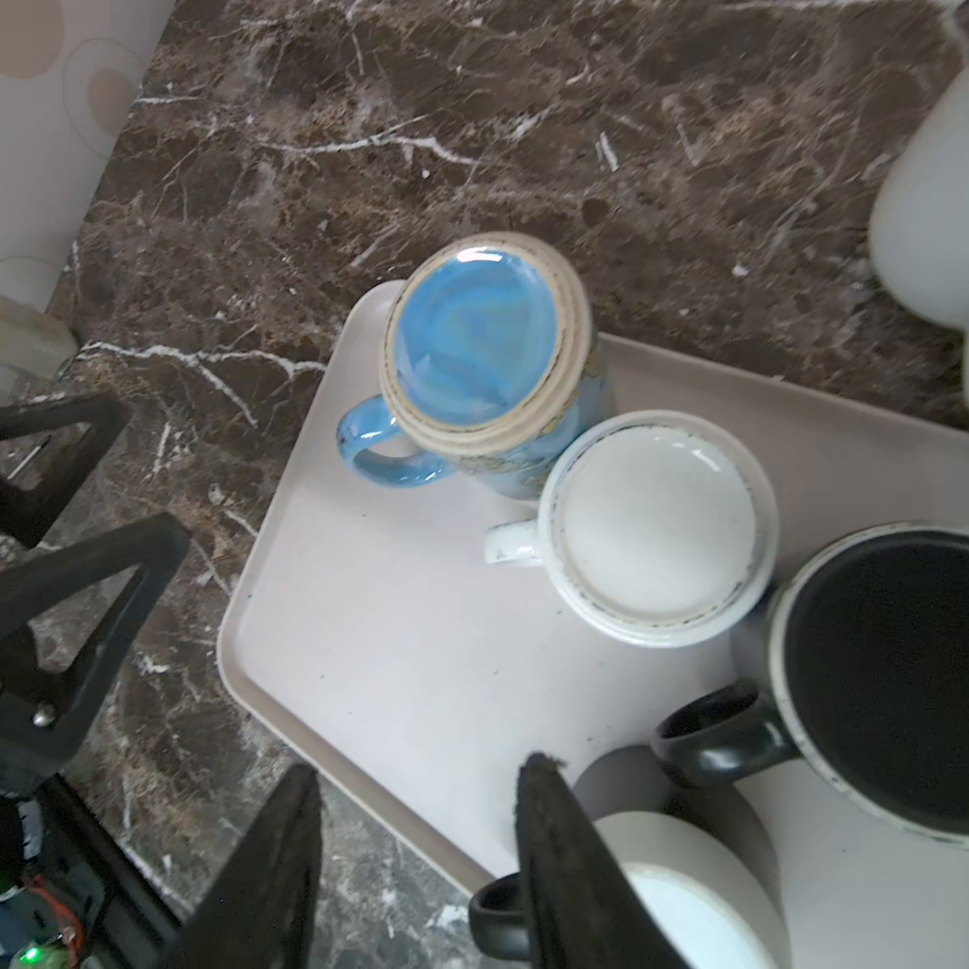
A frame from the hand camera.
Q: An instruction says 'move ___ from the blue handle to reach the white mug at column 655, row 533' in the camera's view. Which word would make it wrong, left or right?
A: left
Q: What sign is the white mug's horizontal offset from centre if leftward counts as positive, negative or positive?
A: negative
